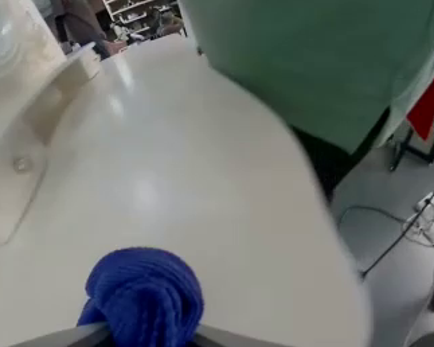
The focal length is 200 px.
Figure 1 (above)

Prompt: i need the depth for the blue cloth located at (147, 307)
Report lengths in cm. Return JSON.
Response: {"value_cm": 7.0}

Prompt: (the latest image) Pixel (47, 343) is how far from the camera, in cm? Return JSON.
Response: {"value_cm": 4.3}

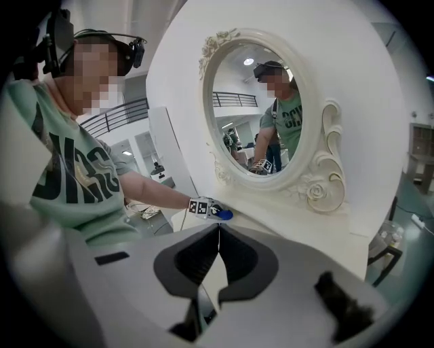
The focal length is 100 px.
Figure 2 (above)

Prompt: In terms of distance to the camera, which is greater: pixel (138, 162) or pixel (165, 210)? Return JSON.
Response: {"value": "pixel (138, 162)"}

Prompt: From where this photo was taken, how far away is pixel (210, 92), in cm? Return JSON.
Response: {"value_cm": 47.8}

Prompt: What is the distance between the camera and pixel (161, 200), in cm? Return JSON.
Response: {"value_cm": 39.8}

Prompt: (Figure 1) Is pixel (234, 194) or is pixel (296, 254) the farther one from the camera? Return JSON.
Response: {"value": "pixel (234, 194)"}

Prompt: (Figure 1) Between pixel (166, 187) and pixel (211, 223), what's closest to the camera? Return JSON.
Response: {"value": "pixel (211, 223)"}

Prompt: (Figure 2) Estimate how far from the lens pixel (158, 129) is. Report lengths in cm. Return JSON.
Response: {"value_cm": 122.7}

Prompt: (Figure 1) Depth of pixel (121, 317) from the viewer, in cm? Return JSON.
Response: {"value_cm": 6.7}

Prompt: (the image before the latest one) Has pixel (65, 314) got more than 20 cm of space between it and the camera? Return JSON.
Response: {"value": false}

